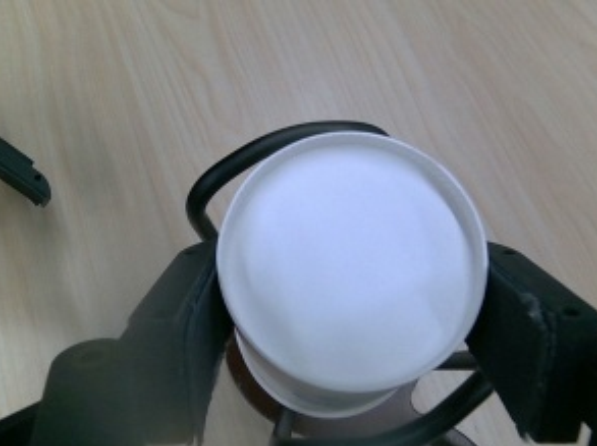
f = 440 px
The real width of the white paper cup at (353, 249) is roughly 5.0 centimetres.
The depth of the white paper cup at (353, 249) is 8.5 centimetres.
